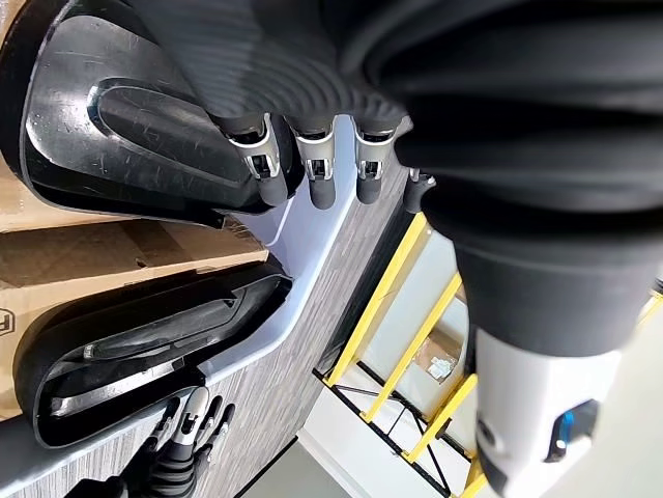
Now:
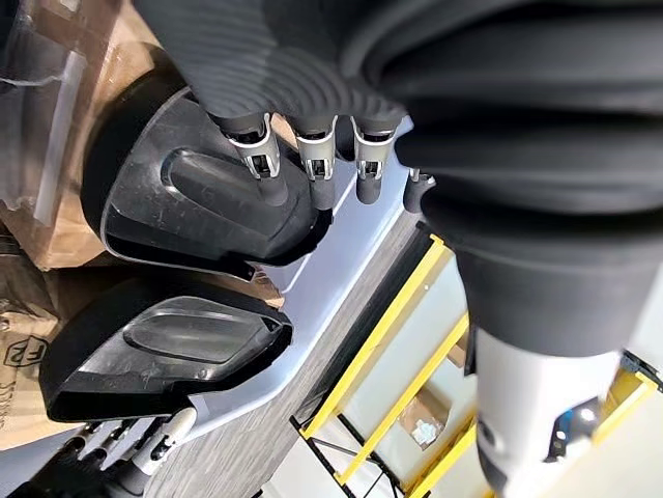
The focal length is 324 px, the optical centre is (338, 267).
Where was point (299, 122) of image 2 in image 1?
on the gripper
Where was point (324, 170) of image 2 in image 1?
on the gripper
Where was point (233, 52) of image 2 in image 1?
on the gripper
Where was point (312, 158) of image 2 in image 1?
on the gripper
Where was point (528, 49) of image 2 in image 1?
on the gripper
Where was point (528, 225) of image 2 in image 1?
on the gripper
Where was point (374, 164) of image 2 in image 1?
on the gripper
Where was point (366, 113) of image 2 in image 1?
on the gripper
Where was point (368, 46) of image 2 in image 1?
on the gripper
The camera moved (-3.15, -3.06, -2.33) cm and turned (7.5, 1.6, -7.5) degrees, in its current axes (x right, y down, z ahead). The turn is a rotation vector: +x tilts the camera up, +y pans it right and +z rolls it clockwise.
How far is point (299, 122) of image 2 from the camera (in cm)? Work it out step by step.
Same point in image 1: it moves with the camera, so can't triangulate
Depth ≈ 12.7 cm
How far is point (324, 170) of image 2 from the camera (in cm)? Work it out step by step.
Same point in image 1: it moves with the camera, so can't triangulate
Depth ≈ 16.2 cm
